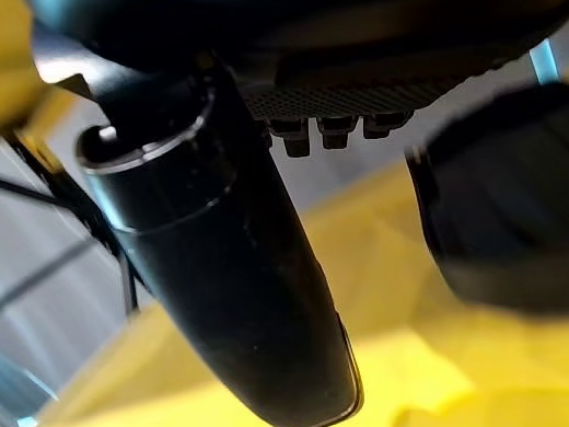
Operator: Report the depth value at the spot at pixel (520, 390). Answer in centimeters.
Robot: 11.0 cm.
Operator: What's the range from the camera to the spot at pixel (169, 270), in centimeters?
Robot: 6.3 cm.
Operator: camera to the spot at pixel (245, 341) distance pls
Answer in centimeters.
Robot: 6.9 cm.
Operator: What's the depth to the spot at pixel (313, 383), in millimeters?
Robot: 79 mm.
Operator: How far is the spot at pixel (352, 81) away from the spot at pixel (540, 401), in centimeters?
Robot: 12.1 cm.
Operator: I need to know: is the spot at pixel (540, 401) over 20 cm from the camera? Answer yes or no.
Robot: No.
